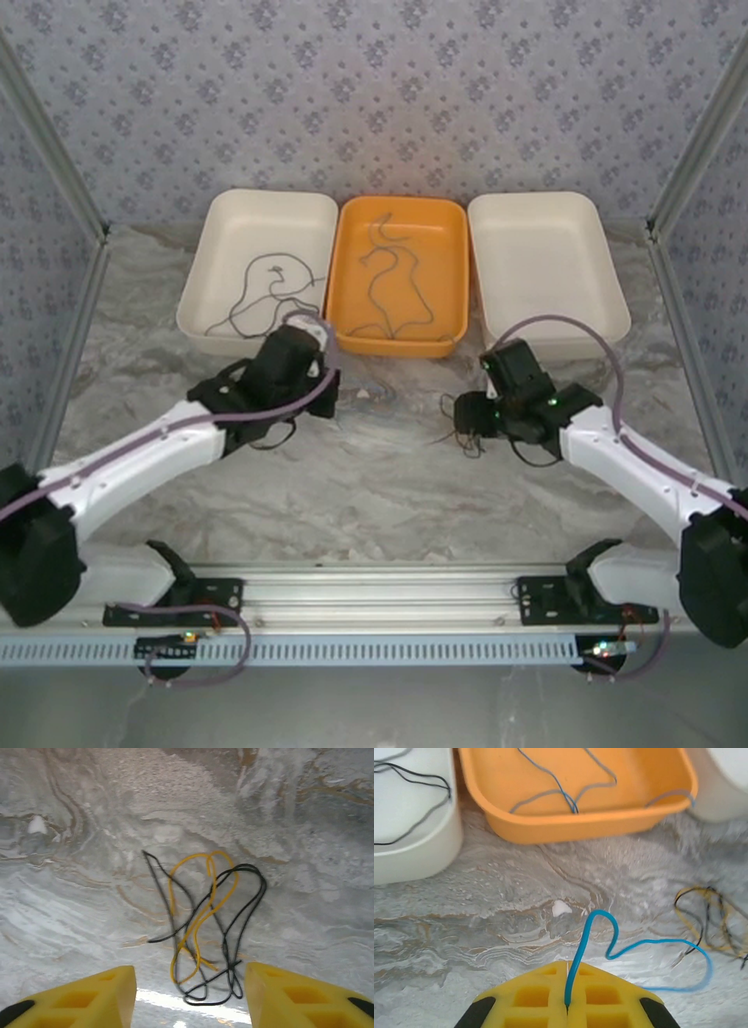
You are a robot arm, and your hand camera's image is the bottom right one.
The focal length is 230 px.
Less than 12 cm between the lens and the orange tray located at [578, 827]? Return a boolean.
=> False
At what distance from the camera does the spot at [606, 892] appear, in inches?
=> About 10.6 in
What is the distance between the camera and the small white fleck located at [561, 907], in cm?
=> About 25.2 cm
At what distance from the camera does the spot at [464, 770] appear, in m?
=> About 0.196 m
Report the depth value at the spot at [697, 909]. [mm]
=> About 289 mm
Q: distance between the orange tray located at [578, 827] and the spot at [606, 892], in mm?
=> About 87 mm
